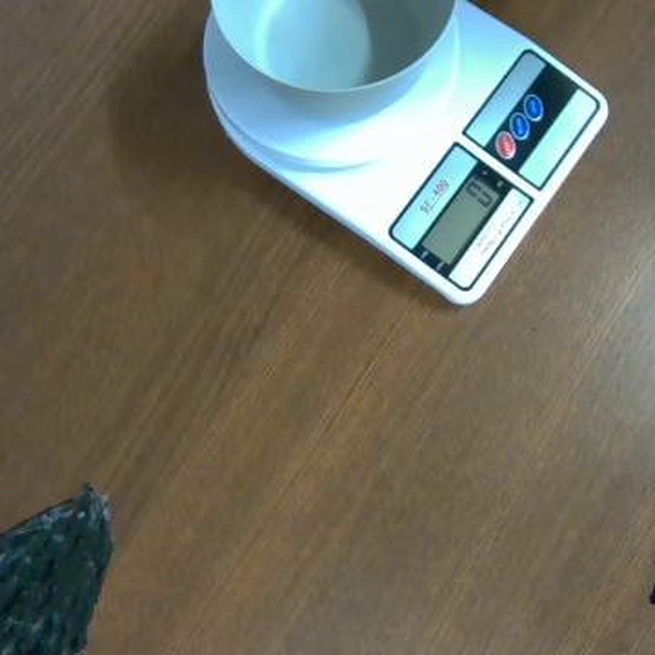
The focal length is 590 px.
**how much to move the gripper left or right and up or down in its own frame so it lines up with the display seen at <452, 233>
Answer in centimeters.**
right 3.2 centimeters / down 2.5 centimeters

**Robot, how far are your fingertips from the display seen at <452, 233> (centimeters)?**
24.9 centimeters

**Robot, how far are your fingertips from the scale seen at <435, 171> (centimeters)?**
26.5 centimeters

